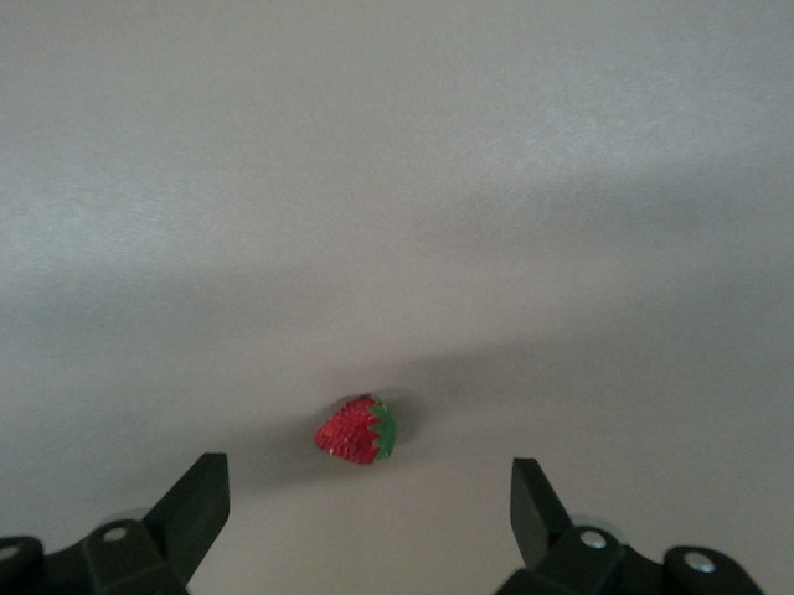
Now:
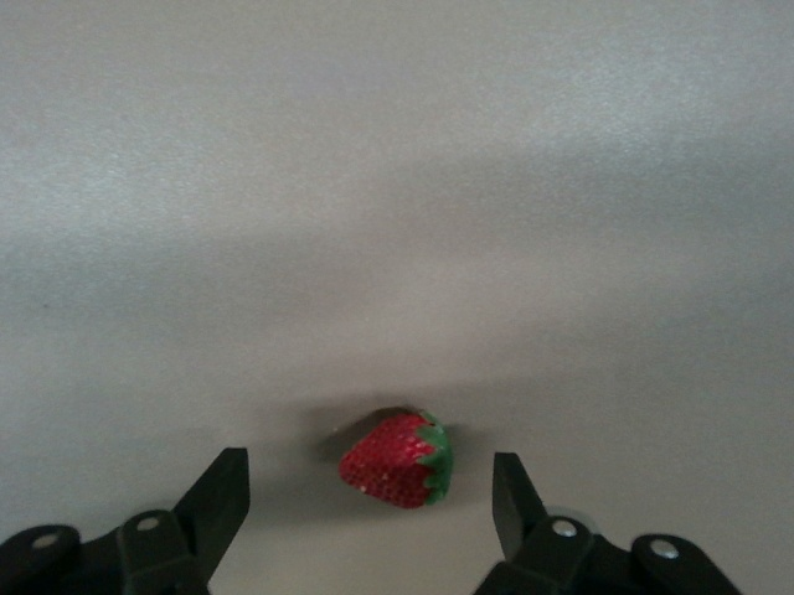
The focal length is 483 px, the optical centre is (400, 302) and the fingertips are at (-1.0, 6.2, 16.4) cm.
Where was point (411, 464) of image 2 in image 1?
[364, 431]
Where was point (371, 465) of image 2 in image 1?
[336, 434]
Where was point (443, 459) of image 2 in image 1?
[386, 427]
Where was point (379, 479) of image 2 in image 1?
[341, 443]
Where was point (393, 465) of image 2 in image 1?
[352, 433]
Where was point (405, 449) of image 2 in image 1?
[359, 421]
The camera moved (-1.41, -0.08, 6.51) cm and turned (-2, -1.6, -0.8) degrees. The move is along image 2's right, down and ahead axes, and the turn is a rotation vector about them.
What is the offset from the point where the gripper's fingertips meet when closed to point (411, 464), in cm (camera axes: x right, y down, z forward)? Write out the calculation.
In image 1: (364, 431)
Lens distortion: small
With the camera's turn undone = (364, 431) rotated by (2, 1.6, 0.8) degrees = (376, 412)
Shift in y = 412 − 464 = -52 px
Pixels from centre = 412 − 302 = 110 px
Depth = (focal length × move down − pixels from centre × move ahead) ÷ shift = (483 × (-0.08) − 110 × 6.51) ÷ (-52) = (-38.64 − 716.1) ÷ (-52) = -754.74 ÷ (-52) = 14.5 cm
Right of the camera = (x − centre x) × depth ÷ focal length = (411 − 400) × 14.5 ÷ 483 = 0.3 cm
Down from the camera = (y − centre y) × depth ÷ focal length = (464 − 302) × 14.5 ÷ 483 = 4.9 cm
Offset = (right, down, depth) − fingertips = (0.3, 4.9, 14.5) − (-1.0, 6.2, 16.4) = (1.3, -1.3, -1.9) cm
Between the fingers? maybe
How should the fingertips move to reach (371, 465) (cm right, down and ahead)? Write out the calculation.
In image 1: (336, 434)
Lens distortion: small
With the camera's turn undone = (336, 434) rotated by (2, 1.6, 0.8) degrees = (348, 415)
Shift in y = 415 − 465 = -50 px
Pixels from centre = 415 − 302 = 113 px
Depth = (focal length × move down − pixels from centre × move ahead) ÷ shift = (483 × (-0.08) − 113 × 6.51) ÷ (-50) = (-38.64 − 735.63) ÷ (-50) = -774.27 ÷ (-50) = 15.5 cm
Right of the camera = (x − centre x) × depth ÷ focal length = (371 − 400) × 15.5 ÷ 483 = -0.9 cm
Down from the camera = (y − centre y) × depth ÷ focal length = (465 − 302) × 15.5 ÷ 483 = 5.2 cm
Offset = (right, down, depth) − fingertips = (-0.9, 5.2, 15.5) − (-1.0, 6.2, 16.4) = (0.1, -1.0, -0.9) cm
Between the fingers? maybe
